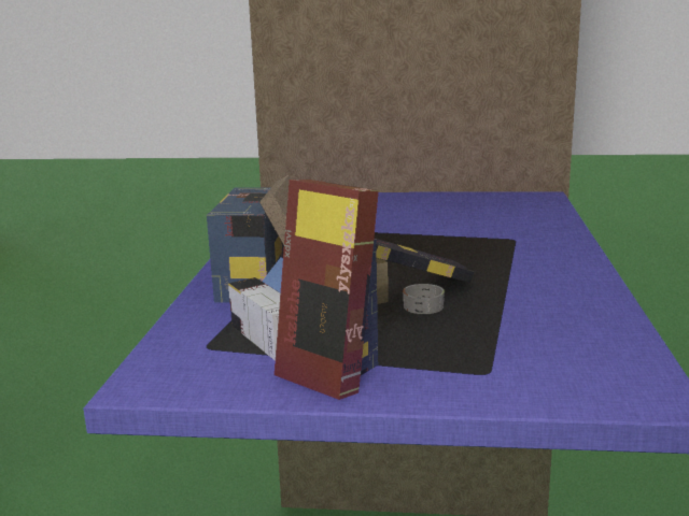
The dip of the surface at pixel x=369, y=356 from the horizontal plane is 90°.
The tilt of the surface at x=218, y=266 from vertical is 0°.
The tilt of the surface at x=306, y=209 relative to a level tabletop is 79°.
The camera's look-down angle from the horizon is 19°.
